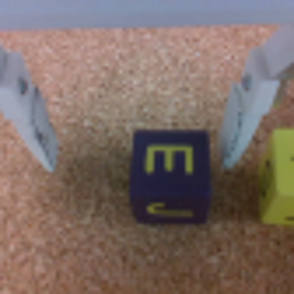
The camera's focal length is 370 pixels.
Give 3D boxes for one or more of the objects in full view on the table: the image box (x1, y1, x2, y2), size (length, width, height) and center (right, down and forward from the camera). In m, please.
1. dark purple cube: [130, 130, 210, 224], [0.035, 0.034, 0.035], [0.012, 0.016, 0.178] m

